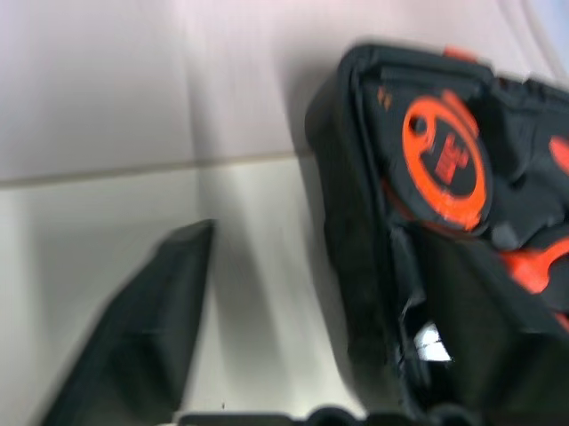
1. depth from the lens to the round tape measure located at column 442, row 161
12.2 cm
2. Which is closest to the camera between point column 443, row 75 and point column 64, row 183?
Point column 64, row 183
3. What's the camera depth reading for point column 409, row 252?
9.8 cm
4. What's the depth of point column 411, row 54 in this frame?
13.1 cm
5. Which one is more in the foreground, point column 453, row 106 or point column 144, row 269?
Point column 144, row 269
